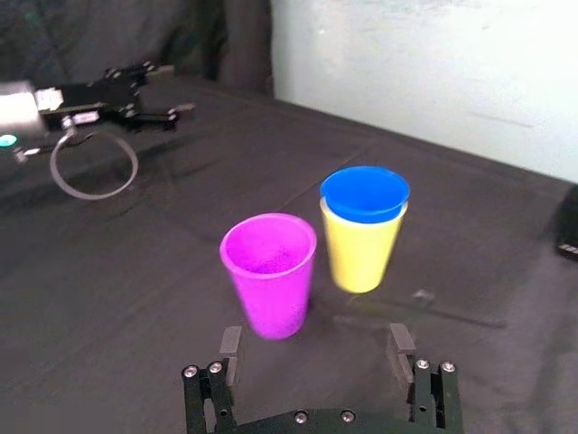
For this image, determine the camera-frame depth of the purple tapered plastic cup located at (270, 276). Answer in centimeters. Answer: 21.9
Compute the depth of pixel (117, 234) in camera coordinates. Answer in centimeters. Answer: 39.0
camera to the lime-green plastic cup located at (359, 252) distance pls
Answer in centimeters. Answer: 27.0
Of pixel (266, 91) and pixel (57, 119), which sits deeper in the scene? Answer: pixel (266, 91)
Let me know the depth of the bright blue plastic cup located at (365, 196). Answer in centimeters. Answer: 30.3
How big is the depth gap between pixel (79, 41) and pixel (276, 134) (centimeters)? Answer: 14.2
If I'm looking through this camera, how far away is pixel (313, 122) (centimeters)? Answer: 60.3
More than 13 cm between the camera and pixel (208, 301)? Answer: Yes.
